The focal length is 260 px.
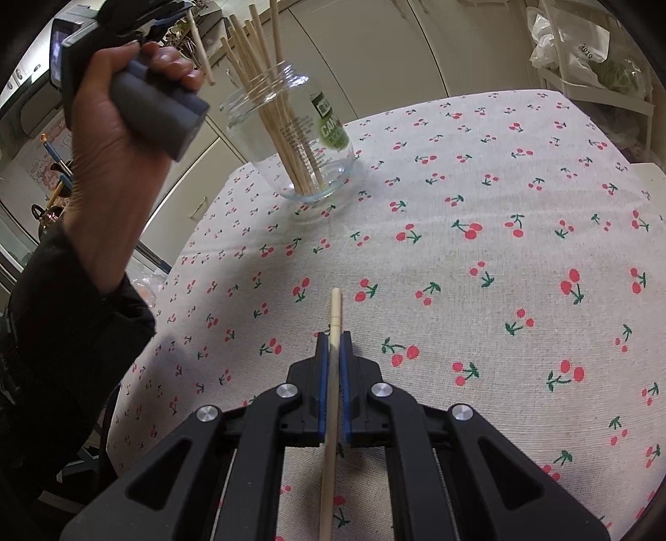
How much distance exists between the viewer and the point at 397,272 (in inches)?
5.43

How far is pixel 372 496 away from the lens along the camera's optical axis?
78 millimetres

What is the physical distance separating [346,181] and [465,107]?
0.15 metres

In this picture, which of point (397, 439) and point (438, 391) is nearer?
point (397, 439)

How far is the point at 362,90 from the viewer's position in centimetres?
75.5

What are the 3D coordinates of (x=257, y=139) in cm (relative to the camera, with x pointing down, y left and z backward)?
(-10.5, 5.8, -16.6)

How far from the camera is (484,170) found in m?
0.14

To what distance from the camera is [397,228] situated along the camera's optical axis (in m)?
0.16

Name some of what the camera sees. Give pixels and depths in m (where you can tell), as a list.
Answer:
- cherry-print tablecloth [479,258]: 0.117 m
- clear glass jar [300,137]

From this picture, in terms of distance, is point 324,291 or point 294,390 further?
point 324,291

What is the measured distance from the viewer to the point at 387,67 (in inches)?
25.03

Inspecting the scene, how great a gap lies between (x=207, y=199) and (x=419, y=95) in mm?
1087

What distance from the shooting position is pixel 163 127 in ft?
0.31

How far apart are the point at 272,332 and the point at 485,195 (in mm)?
162

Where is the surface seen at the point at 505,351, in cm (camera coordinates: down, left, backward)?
(3.1, -7.2, -8.7)

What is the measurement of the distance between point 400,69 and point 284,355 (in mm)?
929

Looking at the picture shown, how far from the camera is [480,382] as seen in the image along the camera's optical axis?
8.6 cm

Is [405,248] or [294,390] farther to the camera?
[405,248]
